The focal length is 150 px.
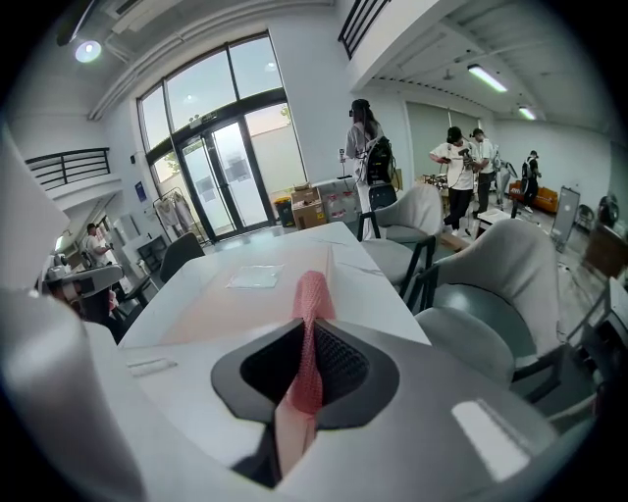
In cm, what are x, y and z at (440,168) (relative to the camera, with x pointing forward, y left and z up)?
(259.8, -300.3, 185.9)

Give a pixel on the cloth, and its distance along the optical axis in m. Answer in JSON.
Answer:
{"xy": [312, 304], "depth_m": 0.088}

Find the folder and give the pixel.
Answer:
[227,323]

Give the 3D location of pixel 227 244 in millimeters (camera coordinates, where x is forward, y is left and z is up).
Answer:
(2896, 1788, 56)

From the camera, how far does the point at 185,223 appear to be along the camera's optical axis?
2437 mm

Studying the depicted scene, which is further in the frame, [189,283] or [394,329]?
[189,283]

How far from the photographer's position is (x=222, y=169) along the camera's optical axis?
2.504 metres

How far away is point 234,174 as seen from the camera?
8.495ft

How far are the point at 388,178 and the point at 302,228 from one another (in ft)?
4.581

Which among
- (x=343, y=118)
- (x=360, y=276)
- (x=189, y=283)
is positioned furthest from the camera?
(x=343, y=118)

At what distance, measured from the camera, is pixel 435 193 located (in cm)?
61.2

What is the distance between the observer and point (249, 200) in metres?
2.868

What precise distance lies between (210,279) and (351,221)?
2290mm

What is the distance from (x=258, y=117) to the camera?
85.61 inches

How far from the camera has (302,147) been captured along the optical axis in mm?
2305

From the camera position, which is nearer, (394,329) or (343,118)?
(394,329)

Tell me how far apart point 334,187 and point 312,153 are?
0.773 m

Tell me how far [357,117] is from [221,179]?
2728mm

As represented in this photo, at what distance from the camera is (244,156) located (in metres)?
2.467
